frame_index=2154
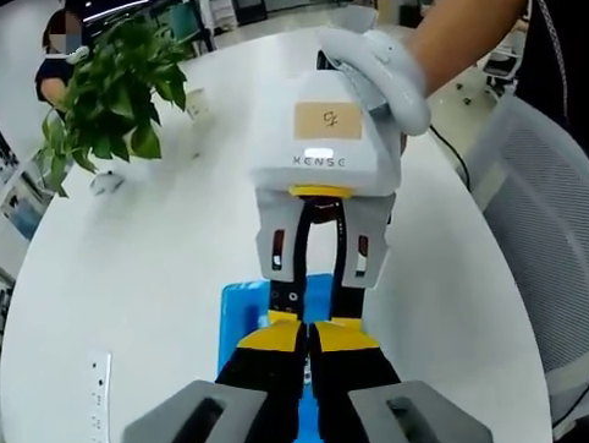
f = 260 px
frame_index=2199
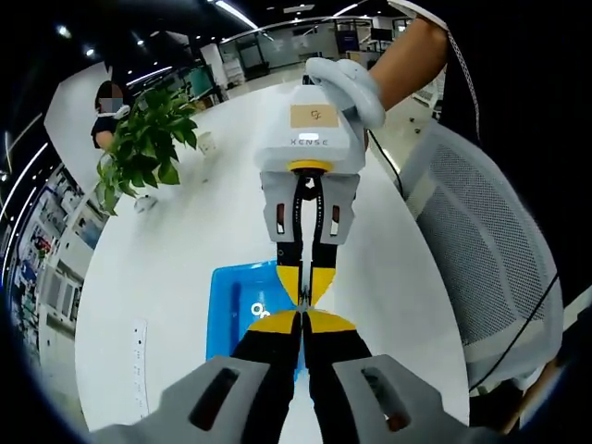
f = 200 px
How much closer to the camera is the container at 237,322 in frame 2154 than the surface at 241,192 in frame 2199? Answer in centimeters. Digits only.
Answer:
19
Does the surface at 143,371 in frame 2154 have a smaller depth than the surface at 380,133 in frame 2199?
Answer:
Yep.
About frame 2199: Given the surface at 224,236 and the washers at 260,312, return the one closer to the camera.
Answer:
washers at 260,312
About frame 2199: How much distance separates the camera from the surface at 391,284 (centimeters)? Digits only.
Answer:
26
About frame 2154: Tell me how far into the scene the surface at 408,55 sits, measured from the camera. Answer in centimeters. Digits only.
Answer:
8
